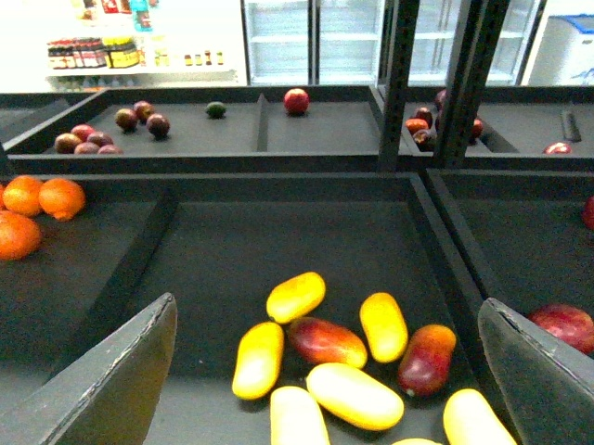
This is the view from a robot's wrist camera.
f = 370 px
Prompt: Find how much the small yellow oblong fruit at (349, 394) is above or below the end effector axis, per the wrist camera.
1) down: 33.5 cm
2) up: 33.5 cm
Response: 1)

Prompt: What advance is still needed to bring the fingertips level with the small yellow oblong fruit at (349, 394)?
1) 21.2 cm
2) 14.0 cm
Response: 1)

Prompt: Q: lateral offset of the small yellow oblong fruit at (349, 394) from the end effector's fingertips.
1) left: 5.5 cm
2) right: 5.5 cm
Response: 2)

